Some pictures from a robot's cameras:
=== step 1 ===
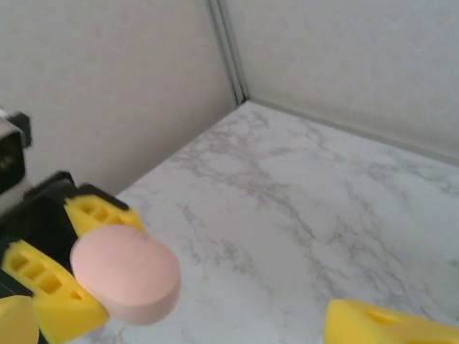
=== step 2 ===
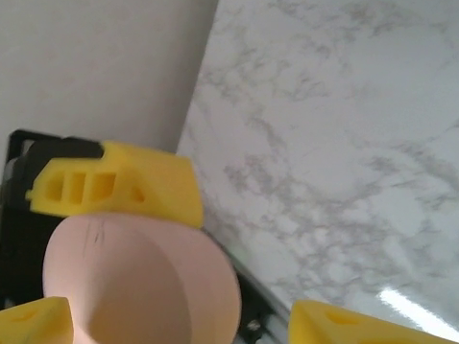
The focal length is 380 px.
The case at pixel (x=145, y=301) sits 89 millimeters from the camera.
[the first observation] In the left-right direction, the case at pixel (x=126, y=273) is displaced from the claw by 26 millimeters to the left.
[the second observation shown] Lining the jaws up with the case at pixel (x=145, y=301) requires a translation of 8 millimeters to the left and 6 millimeters up.
